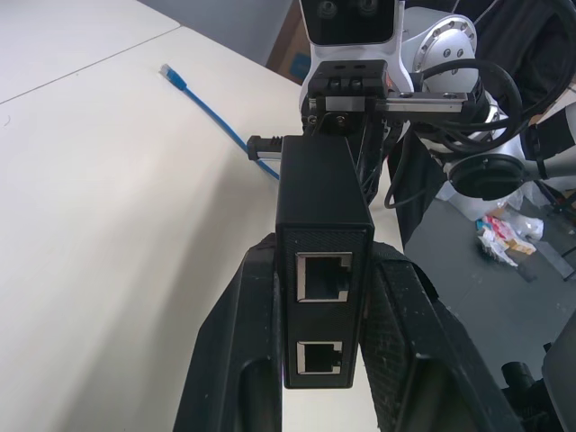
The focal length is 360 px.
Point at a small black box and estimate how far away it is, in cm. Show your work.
Location: (325, 227)
Opposite edges: (277, 261), (368, 261)
Apparent size = 368 - 277 = 91 px
Actual size ≈ 2.0 cm
Distance from the camera = focal length × actual size / apparent size = 360 × 2.0 / 91 = 7.9 cm
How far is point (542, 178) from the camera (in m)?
0.31
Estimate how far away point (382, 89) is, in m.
0.16
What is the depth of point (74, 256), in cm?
21.1
